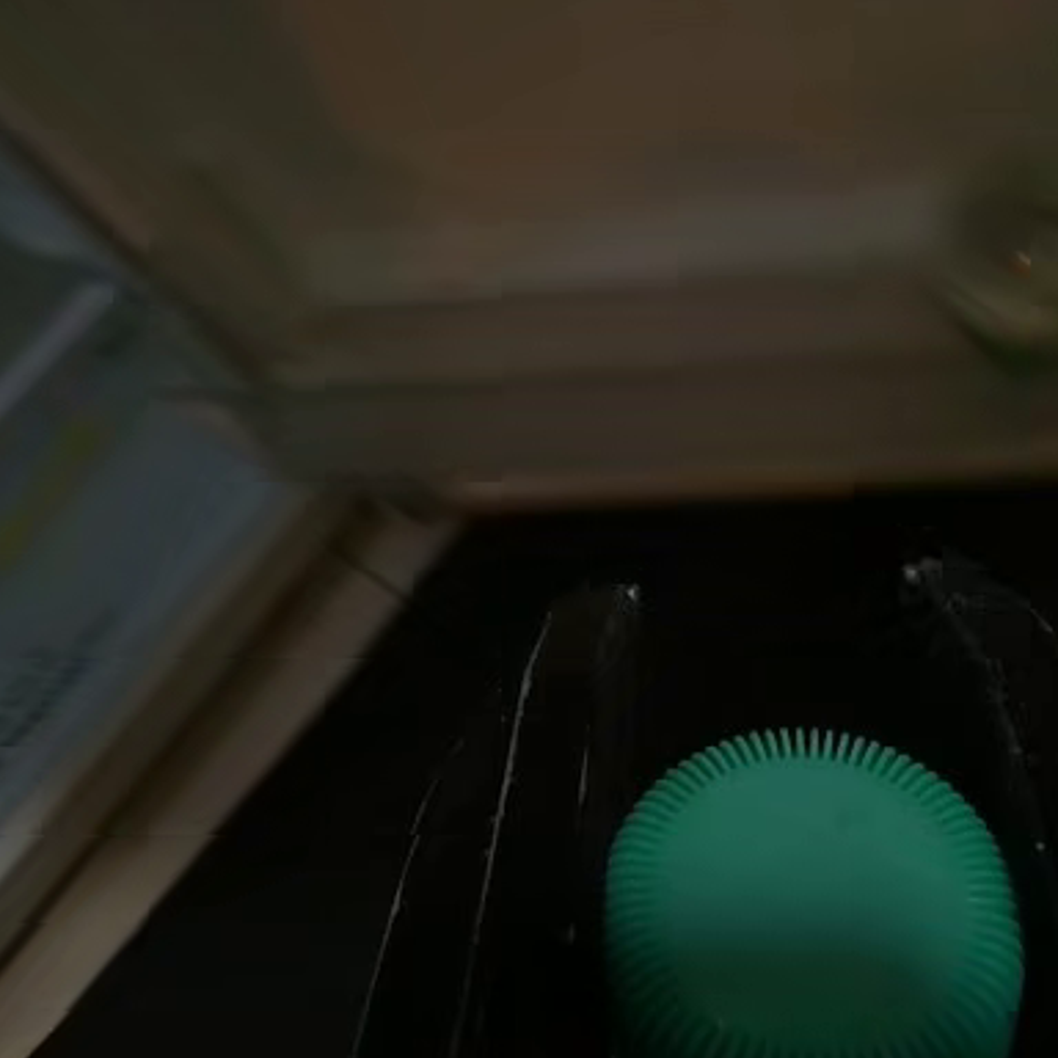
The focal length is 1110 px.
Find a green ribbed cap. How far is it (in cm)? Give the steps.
Position in the image: (808, 899)
Opposite edges: (607, 914), (1015, 914)
Size in pixels = 1015 - 607 = 408 px
Physical size ≈ 2.6 cm
Depth = focal length × physical size / size in pixels = 1110 × 2.6 / 408 = 7.1 cm
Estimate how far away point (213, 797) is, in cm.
69.3
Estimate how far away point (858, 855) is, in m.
0.074
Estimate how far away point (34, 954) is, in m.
0.679
